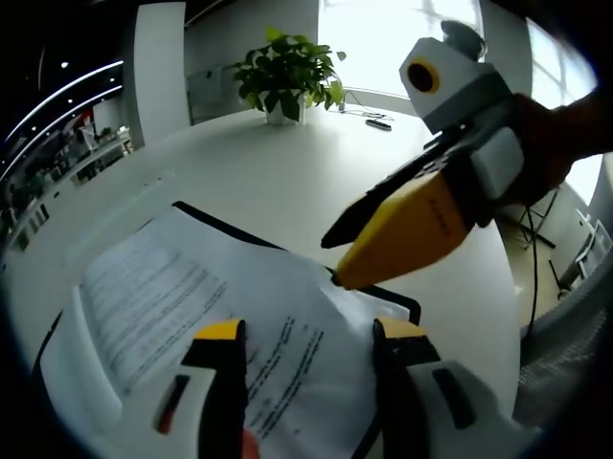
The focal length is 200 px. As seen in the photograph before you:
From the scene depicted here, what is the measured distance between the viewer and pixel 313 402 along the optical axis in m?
0.08

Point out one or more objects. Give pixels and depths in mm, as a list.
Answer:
- printed page (164,288): 132 mm
- potted plant (288,72): 447 mm

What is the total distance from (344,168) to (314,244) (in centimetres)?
18.5

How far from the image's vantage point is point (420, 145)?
1.651 ft

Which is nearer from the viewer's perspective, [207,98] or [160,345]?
[160,345]

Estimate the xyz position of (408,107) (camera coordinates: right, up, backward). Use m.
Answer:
(0.991, 1.219, -1.574)

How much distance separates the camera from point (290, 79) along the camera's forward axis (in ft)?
1.52

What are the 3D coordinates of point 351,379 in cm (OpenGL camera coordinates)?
(2.4, -8.4, -8.8)

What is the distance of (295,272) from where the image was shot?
0.496 ft

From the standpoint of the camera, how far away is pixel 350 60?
155.9 centimetres

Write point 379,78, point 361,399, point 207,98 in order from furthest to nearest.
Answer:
1. point 207,98
2. point 379,78
3. point 361,399

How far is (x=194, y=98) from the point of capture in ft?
7.72

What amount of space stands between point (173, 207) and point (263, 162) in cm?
17.8

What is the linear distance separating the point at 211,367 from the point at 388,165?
1.256 feet

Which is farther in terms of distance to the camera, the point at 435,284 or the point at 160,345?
the point at 435,284

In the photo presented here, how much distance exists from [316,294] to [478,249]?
206 mm

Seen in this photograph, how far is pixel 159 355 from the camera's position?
0.09 meters

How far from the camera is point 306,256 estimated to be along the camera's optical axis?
176mm
